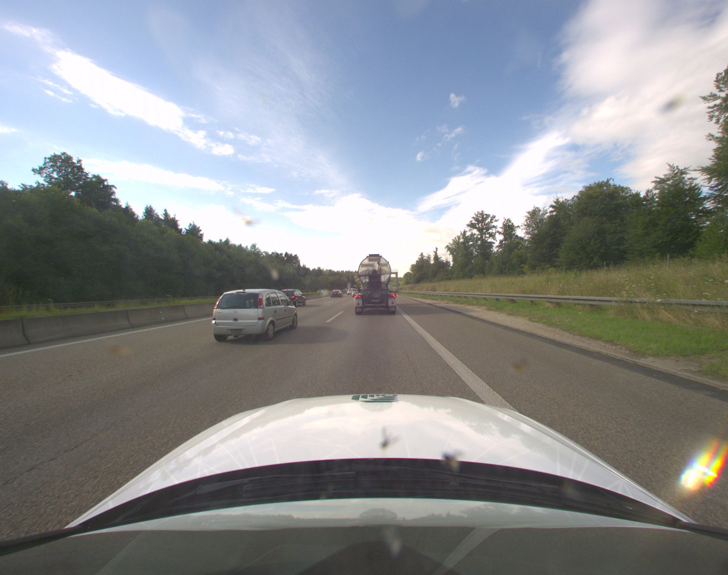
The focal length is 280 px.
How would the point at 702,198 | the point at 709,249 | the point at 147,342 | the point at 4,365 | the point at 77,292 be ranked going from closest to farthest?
1. the point at 4,365
2. the point at 147,342
3. the point at 709,249
4. the point at 77,292
5. the point at 702,198

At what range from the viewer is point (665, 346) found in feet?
18.5

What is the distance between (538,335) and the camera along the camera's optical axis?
850 cm

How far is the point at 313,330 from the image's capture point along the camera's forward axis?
34.6 feet

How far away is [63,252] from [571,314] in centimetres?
4336

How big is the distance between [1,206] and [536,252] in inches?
2883

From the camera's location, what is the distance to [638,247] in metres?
35.2

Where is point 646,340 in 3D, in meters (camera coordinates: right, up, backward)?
(6.37, -1.18, -6.14)

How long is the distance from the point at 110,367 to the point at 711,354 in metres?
11.8

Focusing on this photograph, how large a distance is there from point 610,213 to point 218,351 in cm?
6056

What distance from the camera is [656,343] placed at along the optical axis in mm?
5814

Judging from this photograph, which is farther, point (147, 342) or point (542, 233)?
point (542, 233)

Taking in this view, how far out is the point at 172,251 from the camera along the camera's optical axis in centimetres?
4343

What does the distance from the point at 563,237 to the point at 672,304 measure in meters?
54.4

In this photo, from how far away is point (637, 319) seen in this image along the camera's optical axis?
827 cm

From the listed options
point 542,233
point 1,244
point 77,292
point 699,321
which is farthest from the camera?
point 542,233

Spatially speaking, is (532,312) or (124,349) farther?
(532,312)

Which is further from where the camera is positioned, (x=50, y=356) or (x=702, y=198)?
(x=702, y=198)

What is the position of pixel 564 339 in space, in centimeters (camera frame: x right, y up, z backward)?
(557, -142, -763)

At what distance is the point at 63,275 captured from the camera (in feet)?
97.4

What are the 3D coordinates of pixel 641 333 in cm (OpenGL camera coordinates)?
(677, -112, -665)

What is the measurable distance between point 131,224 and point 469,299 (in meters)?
49.5

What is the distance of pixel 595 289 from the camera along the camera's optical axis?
46.1 ft
